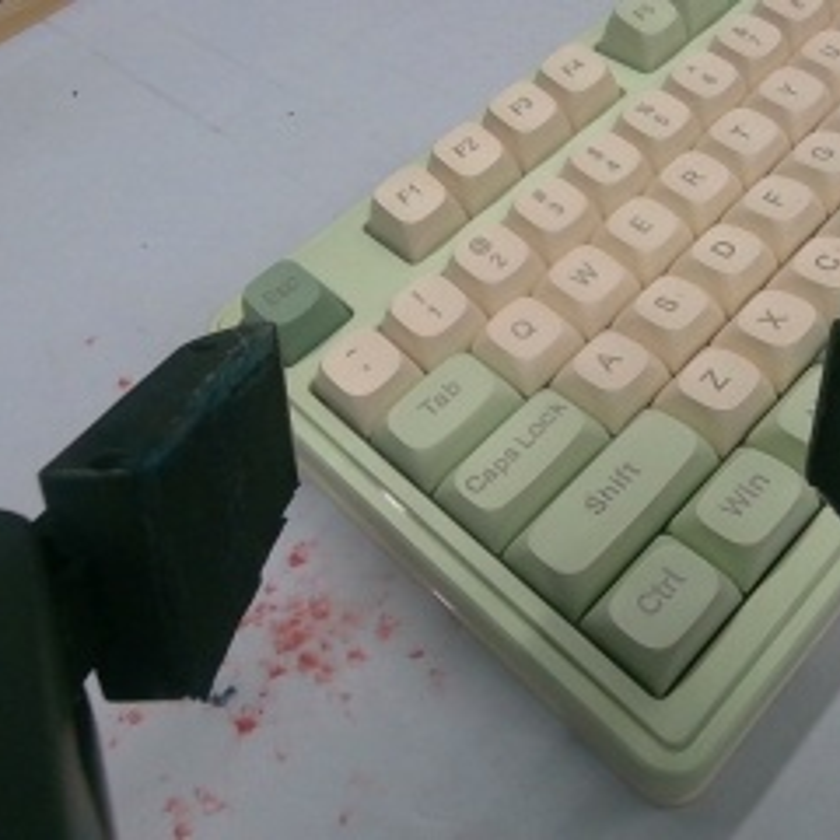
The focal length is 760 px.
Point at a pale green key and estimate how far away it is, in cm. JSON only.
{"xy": [614, 505], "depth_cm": 13.5}
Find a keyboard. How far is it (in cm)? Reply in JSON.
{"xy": [757, 169], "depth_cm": 17.8}
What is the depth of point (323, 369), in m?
0.155
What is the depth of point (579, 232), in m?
0.171
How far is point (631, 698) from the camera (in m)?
0.124
